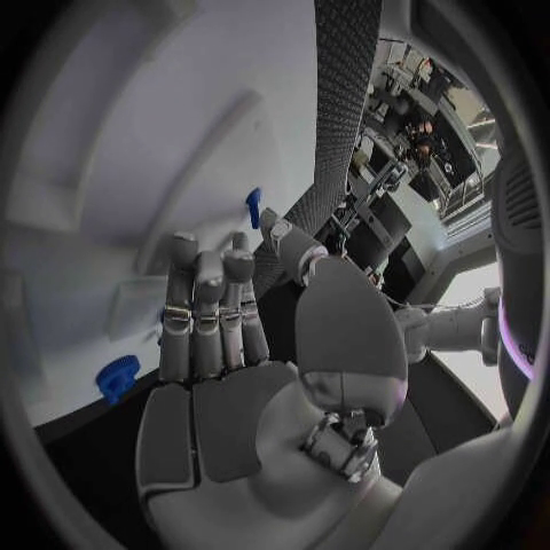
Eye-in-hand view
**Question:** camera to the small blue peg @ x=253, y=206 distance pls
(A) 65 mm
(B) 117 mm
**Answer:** B

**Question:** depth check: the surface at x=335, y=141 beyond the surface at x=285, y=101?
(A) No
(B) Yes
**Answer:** B

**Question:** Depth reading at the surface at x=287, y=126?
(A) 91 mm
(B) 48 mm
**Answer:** A

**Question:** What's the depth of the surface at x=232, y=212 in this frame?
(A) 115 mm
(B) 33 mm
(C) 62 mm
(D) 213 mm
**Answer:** A

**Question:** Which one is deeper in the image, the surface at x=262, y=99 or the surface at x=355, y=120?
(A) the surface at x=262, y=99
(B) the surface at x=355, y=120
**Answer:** B

